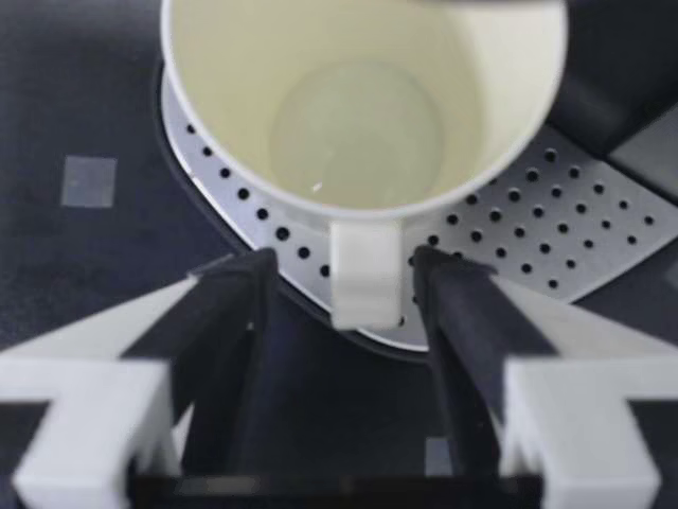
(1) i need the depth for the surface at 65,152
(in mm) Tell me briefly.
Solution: 249 mm or so.
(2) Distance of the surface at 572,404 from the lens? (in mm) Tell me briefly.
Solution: 62 mm, roughly.
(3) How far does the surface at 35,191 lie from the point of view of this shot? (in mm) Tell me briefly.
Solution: Depth: 247 mm.
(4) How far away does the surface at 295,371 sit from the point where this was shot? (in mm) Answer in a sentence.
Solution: It's about 239 mm away.
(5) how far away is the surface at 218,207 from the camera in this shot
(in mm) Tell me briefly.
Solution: 212 mm.
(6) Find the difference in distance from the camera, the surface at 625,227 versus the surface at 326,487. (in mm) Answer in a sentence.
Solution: It's 150 mm deeper.
